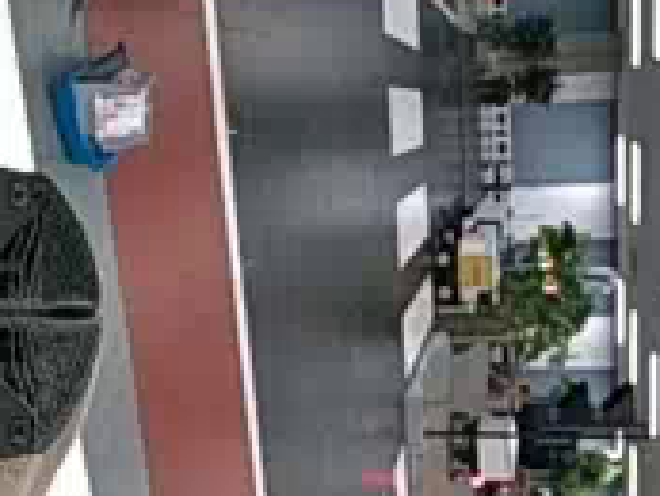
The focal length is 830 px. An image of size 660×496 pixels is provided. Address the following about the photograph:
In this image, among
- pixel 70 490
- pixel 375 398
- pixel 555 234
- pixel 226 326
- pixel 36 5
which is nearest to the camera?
pixel 70 490

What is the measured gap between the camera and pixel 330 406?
14.603ft

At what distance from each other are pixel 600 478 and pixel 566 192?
13.522ft

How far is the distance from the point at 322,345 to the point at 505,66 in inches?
355.82

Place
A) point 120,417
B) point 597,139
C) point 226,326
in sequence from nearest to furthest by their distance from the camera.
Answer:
1. point 120,417
2. point 226,326
3. point 597,139

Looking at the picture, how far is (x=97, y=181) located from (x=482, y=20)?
1105.9 cm

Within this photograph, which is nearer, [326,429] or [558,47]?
[326,429]

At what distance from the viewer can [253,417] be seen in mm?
3316

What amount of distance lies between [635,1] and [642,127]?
5.678 feet

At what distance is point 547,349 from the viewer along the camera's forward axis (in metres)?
9.031

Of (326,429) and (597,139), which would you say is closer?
(326,429)

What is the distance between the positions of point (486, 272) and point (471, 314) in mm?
503

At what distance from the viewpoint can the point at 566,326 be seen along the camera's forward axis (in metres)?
9.097

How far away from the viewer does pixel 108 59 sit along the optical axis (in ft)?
6.945

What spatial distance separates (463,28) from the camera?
450.39 inches

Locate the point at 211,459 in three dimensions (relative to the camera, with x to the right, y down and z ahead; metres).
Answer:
(-0.409, 0.743, 2.869)

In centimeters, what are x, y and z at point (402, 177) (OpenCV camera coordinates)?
(62.7, -58.7, 705.6)

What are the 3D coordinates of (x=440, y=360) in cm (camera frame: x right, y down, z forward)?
(115.0, 116.6, 841.2)

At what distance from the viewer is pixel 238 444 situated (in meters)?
3.145

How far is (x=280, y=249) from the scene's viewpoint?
3769mm

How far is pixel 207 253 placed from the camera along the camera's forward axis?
2.949 metres

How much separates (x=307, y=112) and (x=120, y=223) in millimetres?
2098
